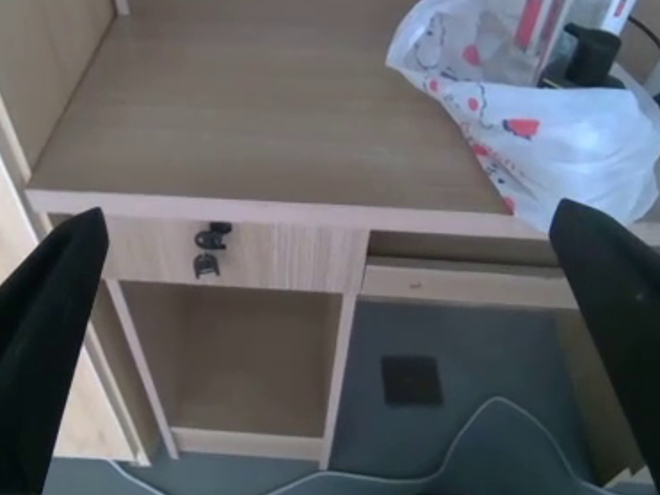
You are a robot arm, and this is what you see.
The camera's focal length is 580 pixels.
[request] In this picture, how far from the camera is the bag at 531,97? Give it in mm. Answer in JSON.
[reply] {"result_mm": 475}
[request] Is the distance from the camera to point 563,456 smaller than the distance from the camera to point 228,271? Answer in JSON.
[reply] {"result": false}
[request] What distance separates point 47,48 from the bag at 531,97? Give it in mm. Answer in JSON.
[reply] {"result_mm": 435}
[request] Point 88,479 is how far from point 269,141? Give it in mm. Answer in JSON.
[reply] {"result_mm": 745}
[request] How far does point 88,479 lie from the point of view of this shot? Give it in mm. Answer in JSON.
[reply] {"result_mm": 972}
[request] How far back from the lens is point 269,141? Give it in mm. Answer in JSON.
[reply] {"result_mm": 568}
